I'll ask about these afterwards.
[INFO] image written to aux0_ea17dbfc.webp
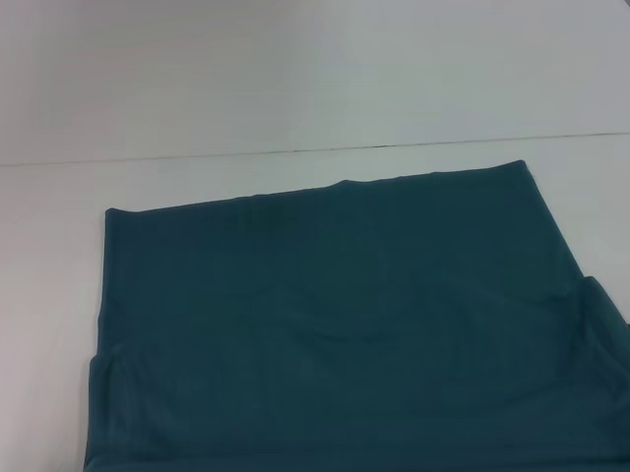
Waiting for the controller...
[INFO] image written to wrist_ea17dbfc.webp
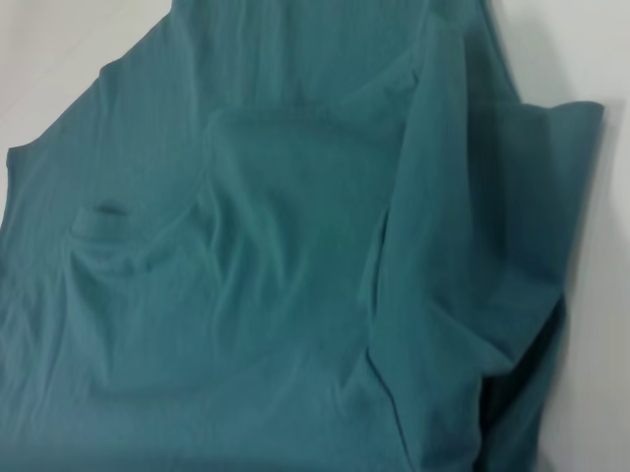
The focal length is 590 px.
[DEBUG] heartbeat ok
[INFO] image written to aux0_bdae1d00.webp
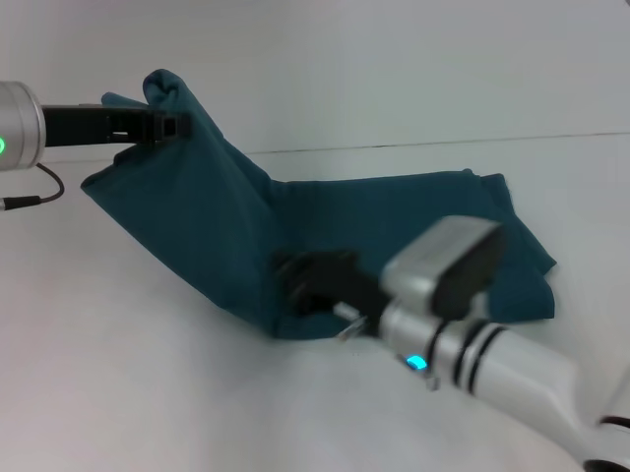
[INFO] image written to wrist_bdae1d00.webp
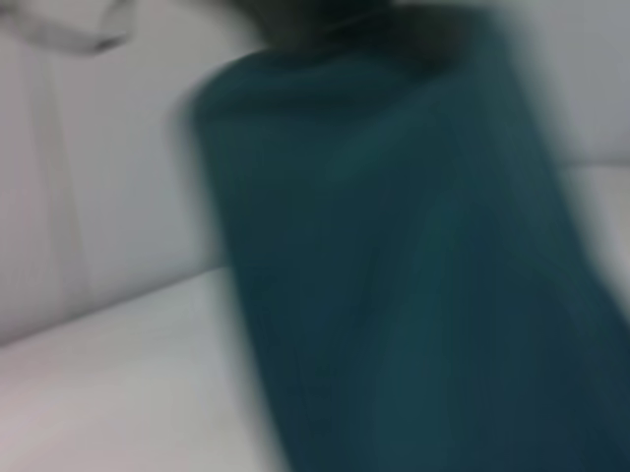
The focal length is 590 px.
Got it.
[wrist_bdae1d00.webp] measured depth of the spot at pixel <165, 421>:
44.3 cm.
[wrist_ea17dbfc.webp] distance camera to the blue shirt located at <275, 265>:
32.9 cm.
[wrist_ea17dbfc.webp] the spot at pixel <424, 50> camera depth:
29.8 cm.
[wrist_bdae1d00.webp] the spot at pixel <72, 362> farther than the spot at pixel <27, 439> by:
12.6 cm.
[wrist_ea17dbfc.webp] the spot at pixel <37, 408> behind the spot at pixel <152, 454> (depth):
9.1 cm.
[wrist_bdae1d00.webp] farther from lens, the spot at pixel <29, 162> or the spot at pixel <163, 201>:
The spot at pixel <163, 201>.
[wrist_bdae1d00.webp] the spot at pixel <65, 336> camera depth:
64.6 cm.
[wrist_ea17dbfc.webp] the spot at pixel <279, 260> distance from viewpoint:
32.8 cm.
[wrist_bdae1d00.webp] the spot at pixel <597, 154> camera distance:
94.2 cm.
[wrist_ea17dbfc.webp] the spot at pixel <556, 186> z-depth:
25.7 cm.
